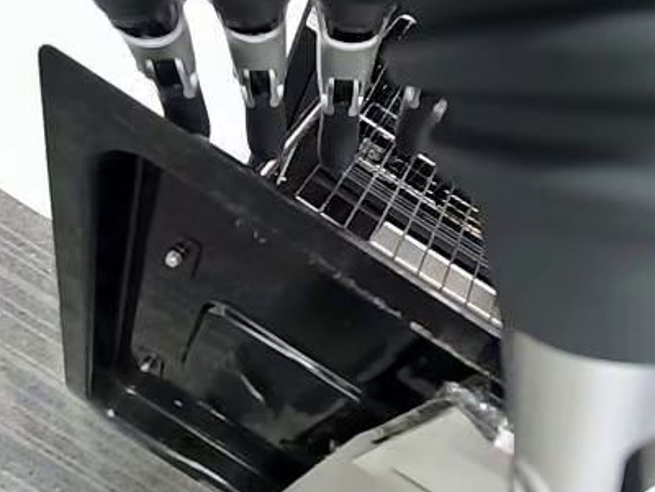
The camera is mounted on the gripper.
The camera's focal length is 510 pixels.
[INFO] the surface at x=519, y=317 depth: 63 mm.
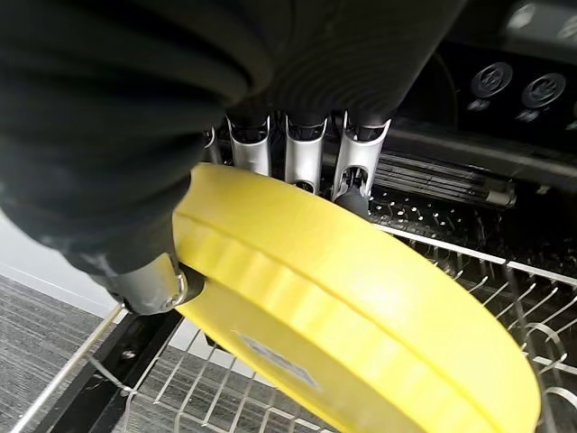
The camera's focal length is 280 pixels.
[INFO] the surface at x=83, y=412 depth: 184 mm.
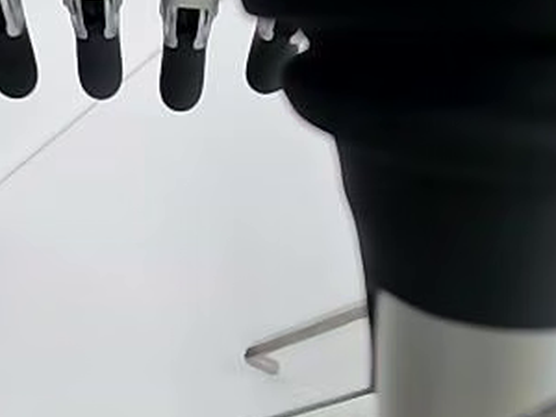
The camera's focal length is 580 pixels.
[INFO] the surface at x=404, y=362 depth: 72 mm.
